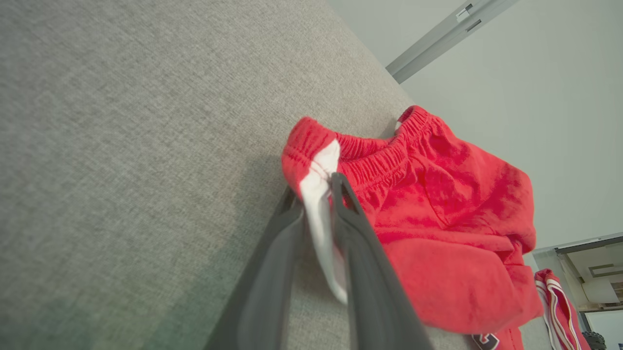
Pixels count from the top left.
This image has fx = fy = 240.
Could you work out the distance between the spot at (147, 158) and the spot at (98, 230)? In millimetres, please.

It's about 29 millimetres.

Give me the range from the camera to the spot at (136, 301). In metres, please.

About 0.075 metres from the camera.

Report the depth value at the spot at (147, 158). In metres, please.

I'd say 0.091 metres.

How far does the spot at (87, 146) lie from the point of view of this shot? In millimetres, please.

80 millimetres or so.

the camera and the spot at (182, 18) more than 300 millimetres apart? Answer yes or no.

No

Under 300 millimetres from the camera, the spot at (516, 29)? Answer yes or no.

No

